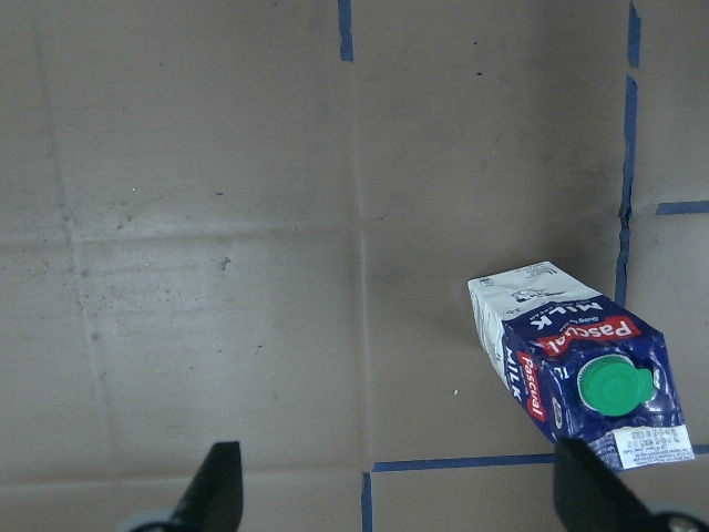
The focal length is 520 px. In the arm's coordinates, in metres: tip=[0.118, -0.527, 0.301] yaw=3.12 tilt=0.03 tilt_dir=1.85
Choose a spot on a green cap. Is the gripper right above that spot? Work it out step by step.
Green cap: pixel (614, 387)
Where the gripper would land: (367, 281)
Error right in the image ≈ 0.128 m
Error up in the image ≈ -0.027 m
Image right, in the arm's axes = (cos(yaw), sin(yaw)) = (cos(3.12), sin(3.12)) = (-1.000, 0.022)
Image up, in the arm's axes = (-sin(yaw), cos(yaw)) = (-0.022, -1.000)
Move = error right × image right + error up × image up = 0.128 × (-1.000, 0.022) + (-0.027) × (-0.022, -1.000) = (-0.127, 0.030) m
Target = tip + move = (0.118, -0.527) + (-0.127, 0.030) = (-0.009, -0.497) m
Distance to move = √((-0.127)² + 0.030²) = 0.130 m
Lined up (within 0.02 m)? 0.130 ≥ 0.02, so no
